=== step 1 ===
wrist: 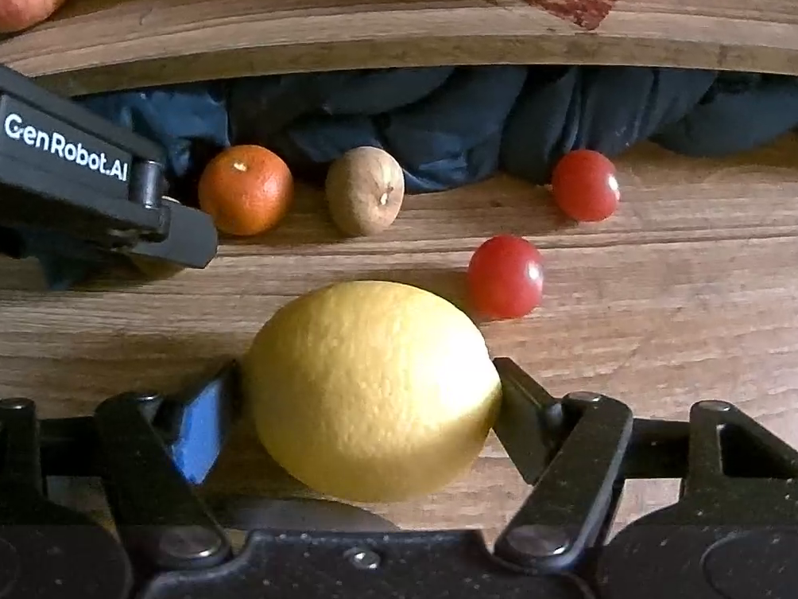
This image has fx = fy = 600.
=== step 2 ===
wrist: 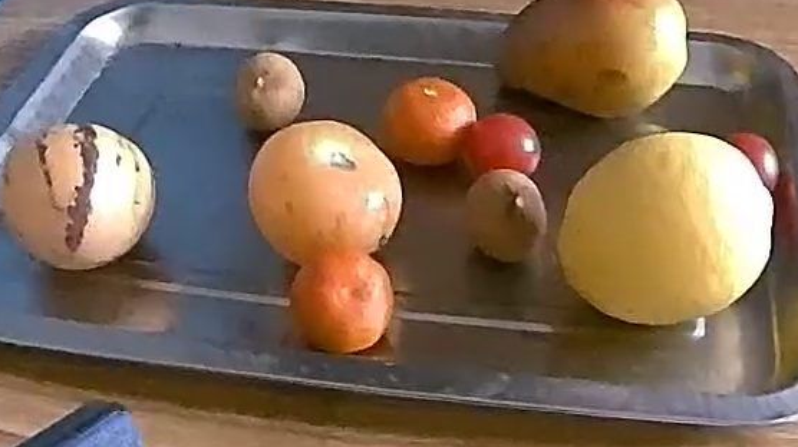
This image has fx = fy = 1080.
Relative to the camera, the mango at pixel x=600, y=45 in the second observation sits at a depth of 38 cm.
